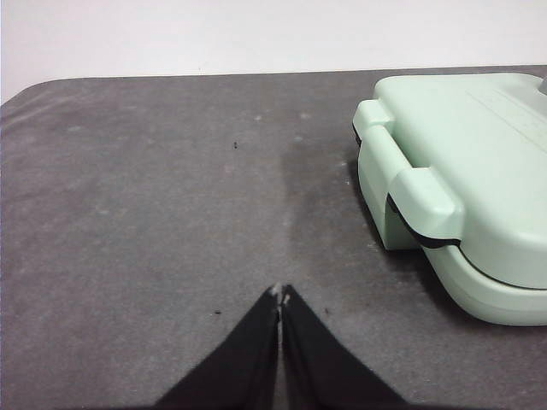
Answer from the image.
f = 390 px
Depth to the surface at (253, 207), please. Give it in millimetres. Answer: 352 mm
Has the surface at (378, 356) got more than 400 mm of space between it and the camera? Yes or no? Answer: no
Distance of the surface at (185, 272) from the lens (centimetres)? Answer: 28.6 cm
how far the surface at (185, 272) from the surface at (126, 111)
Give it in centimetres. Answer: 34.2 cm
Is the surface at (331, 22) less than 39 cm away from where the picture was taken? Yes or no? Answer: no
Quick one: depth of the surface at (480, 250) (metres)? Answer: 0.203 m
